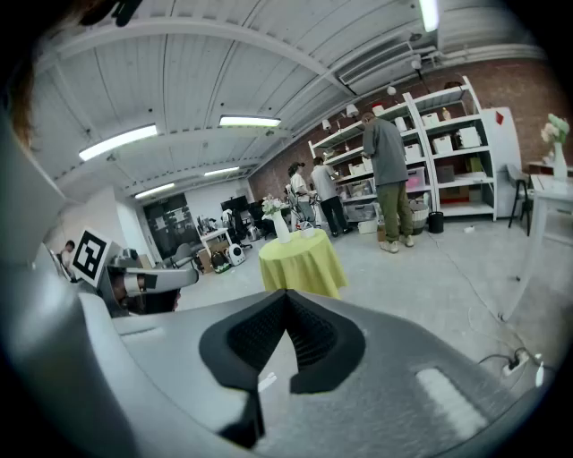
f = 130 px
what depth is the table at <300, 260> at
a) 0.72 metres
b) 2.40 metres
c) 1.08 metres
d) 1.61 metres

a) 0.72 metres

what depth is the spot at <200, 261> at
a) 2.64 metres
b) 1.39 metres

a) 2.64 metres

what depth is the spot at <344, 290> at
a) 1.15 metres
b) 0.34 metres
c) 0.51 metres
d) 0.77 metres

a) 1.15 metres

